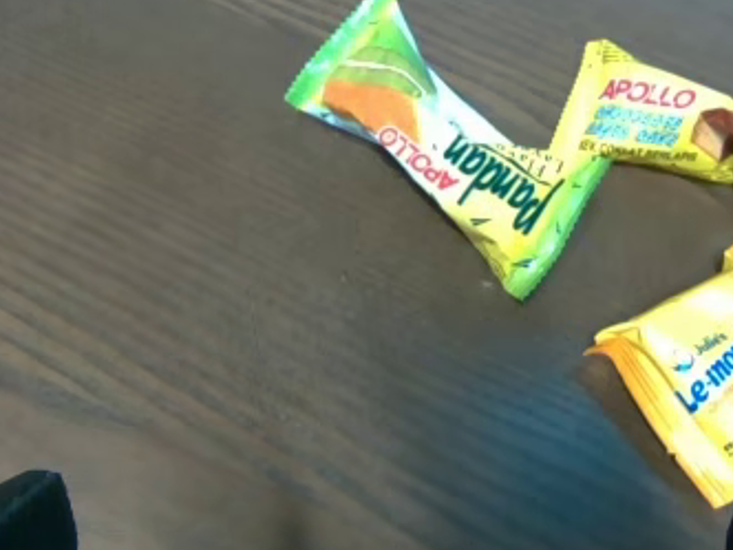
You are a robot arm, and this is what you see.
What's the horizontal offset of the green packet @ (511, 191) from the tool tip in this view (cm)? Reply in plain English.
To line the gripper up with the green packet @ (511, 191), it needs to move 3.8 cm to the right.
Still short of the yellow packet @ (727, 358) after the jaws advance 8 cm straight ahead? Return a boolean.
true
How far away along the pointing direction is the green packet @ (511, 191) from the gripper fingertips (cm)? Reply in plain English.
The approach depth from the fingertips to the green packet @ (511, 191) is about 15.5 cm.
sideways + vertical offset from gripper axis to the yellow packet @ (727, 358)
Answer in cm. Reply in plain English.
The alignment correction needed for the yellow packet @ (727, 358) in the gripper's own frame is 10.1 cm to the right and 5.1 cm down.
